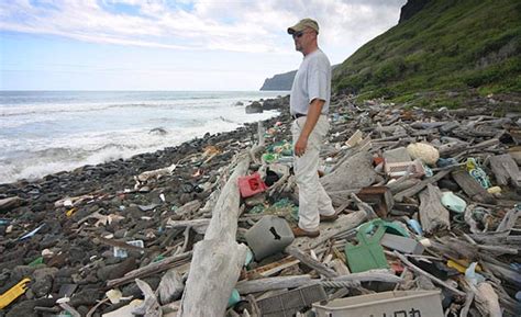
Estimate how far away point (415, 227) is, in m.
4.242
